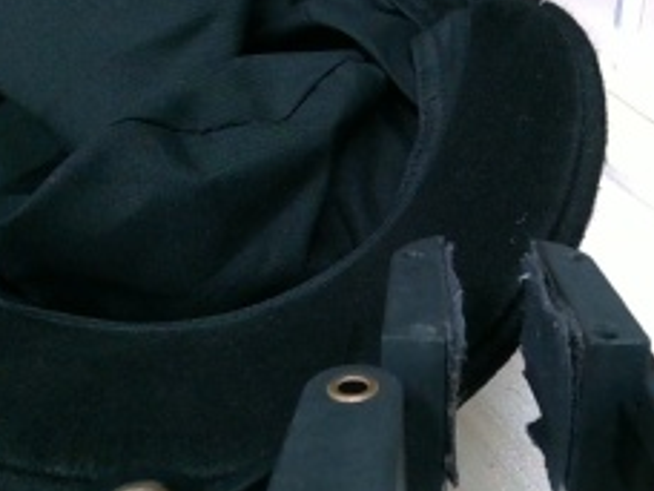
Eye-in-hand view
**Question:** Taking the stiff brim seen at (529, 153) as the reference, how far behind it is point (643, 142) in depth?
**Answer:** approximately 4.8 cm

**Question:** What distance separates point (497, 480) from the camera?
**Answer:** approximately 15.1 cm

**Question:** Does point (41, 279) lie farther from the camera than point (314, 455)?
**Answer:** yes

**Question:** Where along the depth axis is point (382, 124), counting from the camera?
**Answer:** approximately 20.8 cm

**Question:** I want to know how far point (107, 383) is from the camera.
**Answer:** approximately 14.2 cm

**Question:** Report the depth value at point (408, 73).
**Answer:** approximately 20.7 cm

